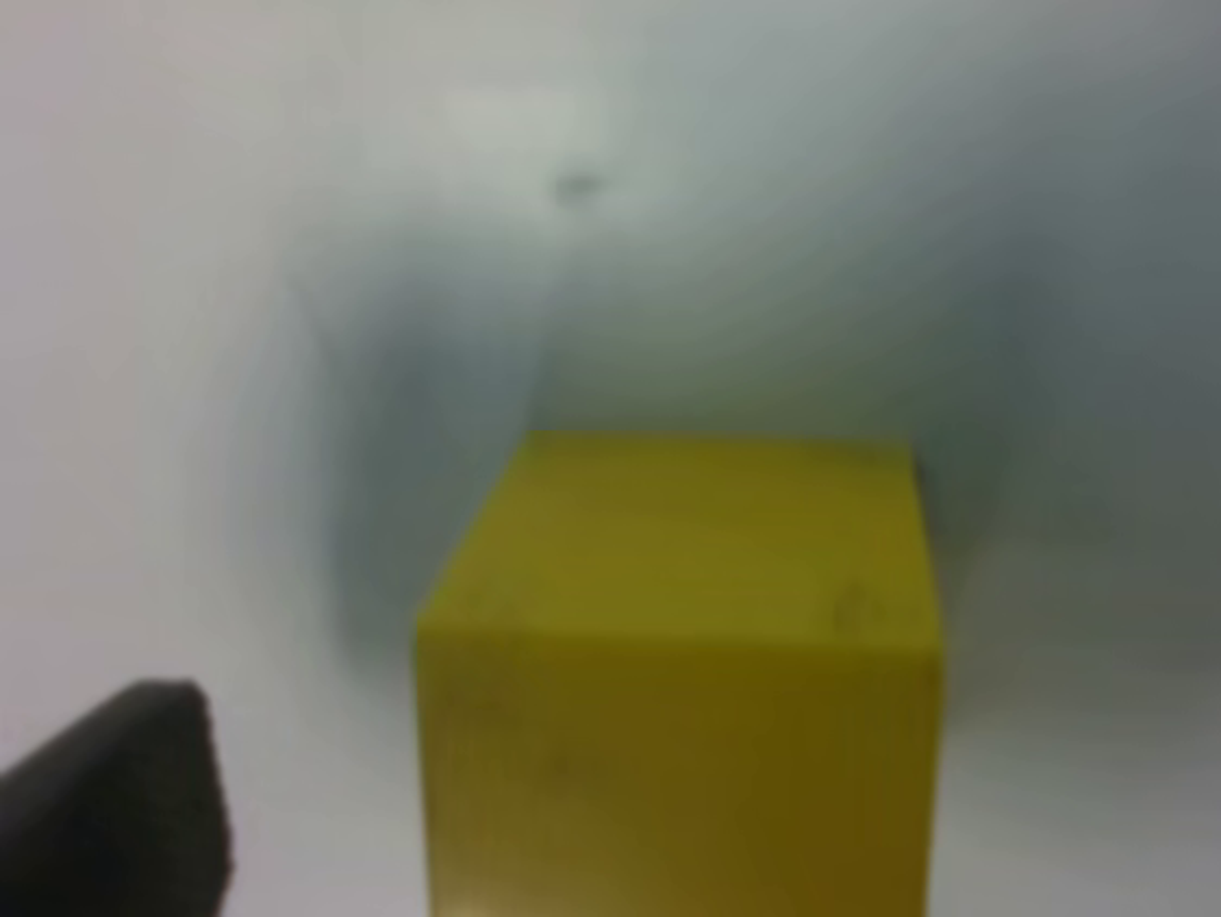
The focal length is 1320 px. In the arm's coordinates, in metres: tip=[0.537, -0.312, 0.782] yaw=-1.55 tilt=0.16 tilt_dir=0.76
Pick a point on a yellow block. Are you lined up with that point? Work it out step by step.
Yellow block: pixel (678, 646)
Where the gripper would land: (727, 726)
Error right in the picture ≈ -0.004 m
Error up in the picture ≈ 0.015 m
Picture right, in the arm's axes = (cos(yaw), sin(yaw)) = (cos(-1.55), sin(-1.55)) = (0.021, -1.000)
Picture up, in the arm's axes = (-sin(yaw), cos(yaw)) = (1.000, 0.021)
Move = error right · picture right + error up · picture up = -0.004 · (0.021, -1.000) + 0.015 · (1.000, 0.021) = (0.015, 0.004) m
Goal = tip + move = (0.537, -0.312) + (0.015, 0.004) = (0.552, -0.308) m
Distance to move = √(0.015² + 0.004²) = 0.016 m
Lined up (within 0.02 m)? 0.016 < 0.02, so yes
